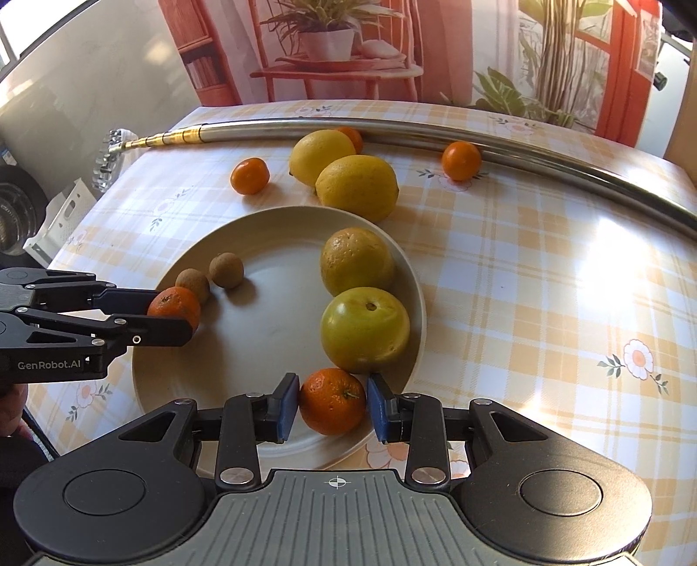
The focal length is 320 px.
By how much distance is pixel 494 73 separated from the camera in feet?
1.573

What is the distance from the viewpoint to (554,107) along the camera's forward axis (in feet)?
1.497

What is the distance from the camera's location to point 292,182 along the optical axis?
1.017ft

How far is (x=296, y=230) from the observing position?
0.248 m

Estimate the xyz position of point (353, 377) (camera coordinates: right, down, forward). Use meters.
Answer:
(0.010, 0.035, 0.155)

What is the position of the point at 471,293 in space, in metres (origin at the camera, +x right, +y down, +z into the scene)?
(0.094, -0.008, 0.208)

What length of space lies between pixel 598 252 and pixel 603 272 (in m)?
0.021

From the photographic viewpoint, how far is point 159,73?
2.874 ft

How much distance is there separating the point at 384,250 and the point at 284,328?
0.083 metres

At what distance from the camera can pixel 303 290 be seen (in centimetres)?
22.8

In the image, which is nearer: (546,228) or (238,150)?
(546,228)

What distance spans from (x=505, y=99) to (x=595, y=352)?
609 mm

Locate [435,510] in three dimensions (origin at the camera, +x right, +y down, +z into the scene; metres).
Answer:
(0.018, 0.037, 0.048)

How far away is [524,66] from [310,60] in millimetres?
494

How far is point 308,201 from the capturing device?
0.289 m

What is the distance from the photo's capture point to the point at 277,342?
8.28 inches

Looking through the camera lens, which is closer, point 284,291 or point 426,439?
point 426,439

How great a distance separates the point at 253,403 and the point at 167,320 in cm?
11.5

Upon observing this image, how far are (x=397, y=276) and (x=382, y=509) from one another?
16.0 cm

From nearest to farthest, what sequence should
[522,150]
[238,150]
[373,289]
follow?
[373,289]
[522,150]
[238,150]

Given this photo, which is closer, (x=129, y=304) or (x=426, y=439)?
(x=426, y=439)

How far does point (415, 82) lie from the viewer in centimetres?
58.9

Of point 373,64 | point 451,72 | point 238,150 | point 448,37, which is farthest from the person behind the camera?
point 373,64
